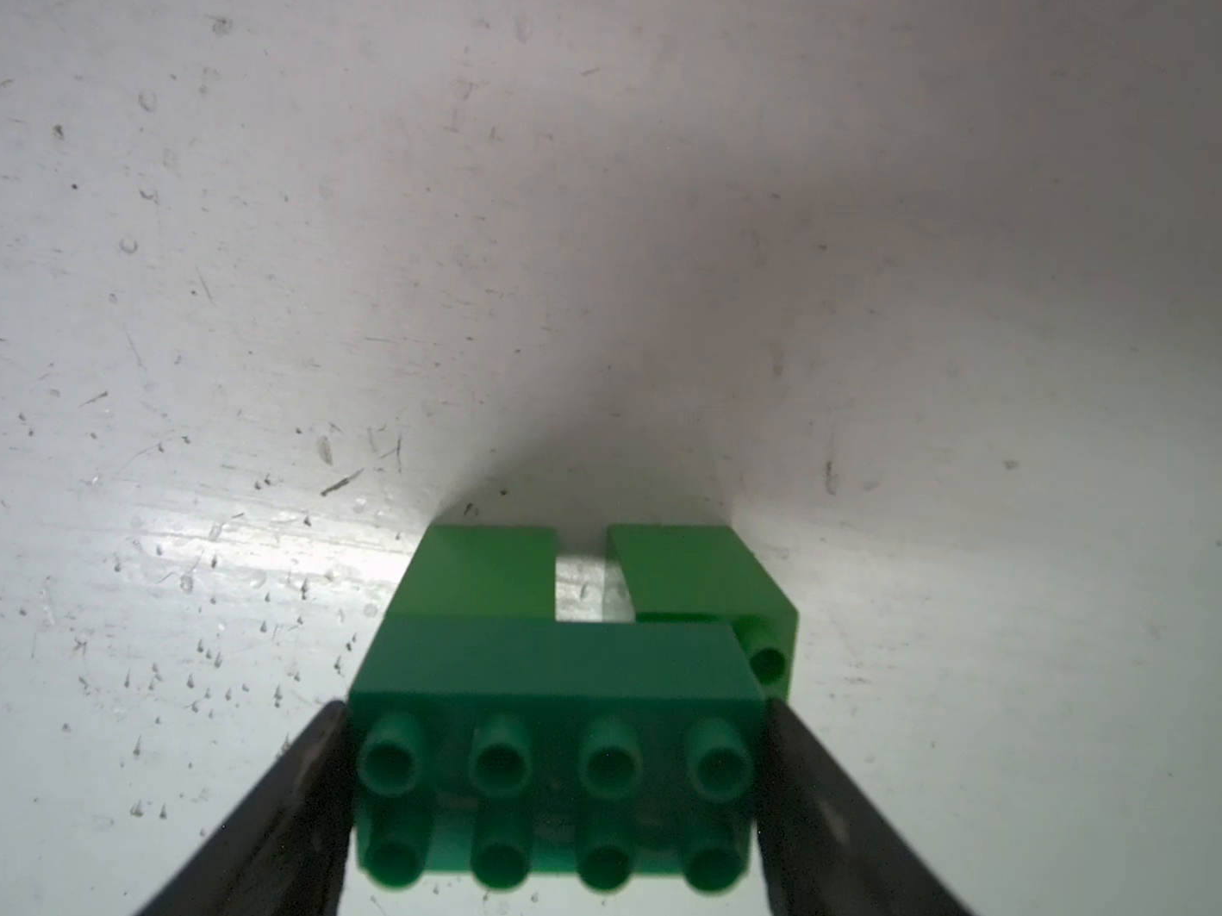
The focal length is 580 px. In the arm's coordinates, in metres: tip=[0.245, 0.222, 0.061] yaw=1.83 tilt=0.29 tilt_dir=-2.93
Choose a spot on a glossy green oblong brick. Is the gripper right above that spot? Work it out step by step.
Glossy green oblong brick: at (558, 666)
Where the gripper would land: (559, 730)
Gap right in the picture ~ -0.001 m
Gap up in the picture ~ 0.014 m
Picture right, in the arm's axes = (cos(yaw), sin(yaw)) = (cos(1.83), sin(1.83)) = (-0.256, 0.967)
Picture up, in the arm's axes = (-sin(yaw), cos(yaw)) = (-0.967, -0.256)
Move = gap right * picture right + gap up * picture up = -0.001 * (-0.256, 0.967) + 0.014 * (-0.967, -0.256) = (-0.013, -0.005) m
Target = tip + move = (0.245, 0.222) + (-0.013, -0.005) = (0.232, 0.217) m
Length of the move = sqrt((-0.013)**2 + (-0.005)**2) = 0.014 m
Lined up (within 0.02 m)? 0.014 < 0.02, so yes
